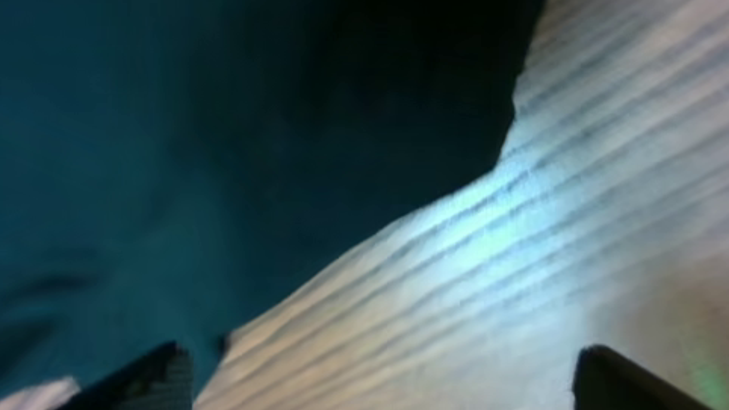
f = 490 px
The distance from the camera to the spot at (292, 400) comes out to 0.208 metres.
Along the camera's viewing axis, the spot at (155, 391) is 0.081 metres out.
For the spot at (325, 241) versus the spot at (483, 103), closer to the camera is the spot at (483, 103).
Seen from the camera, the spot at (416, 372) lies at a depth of 0.190 metres.
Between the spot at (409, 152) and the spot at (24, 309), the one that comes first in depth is the spot at (409, 152).
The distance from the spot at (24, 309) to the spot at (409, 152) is 0.158 metres.
